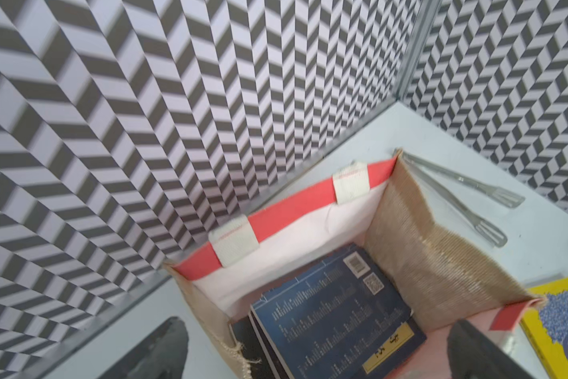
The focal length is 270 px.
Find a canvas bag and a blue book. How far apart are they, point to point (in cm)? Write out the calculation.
Canvas bag: pixel (368, 207), depth ≈ 32.5 cm
Blue book: pixel (333, 314), depth ≈ 33.6 cm
Offset in the image plane ≈ 13.1 cm
Depth offset = 33.6 − 32.5 = 1.1 cm
Straight-line distance = √(offset in the image plane² + depth offset²) = √(13.1² + 1.1²) = 13.1 cm
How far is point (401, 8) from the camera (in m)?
0.538
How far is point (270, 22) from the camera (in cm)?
33.1
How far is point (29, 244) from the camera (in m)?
0.283
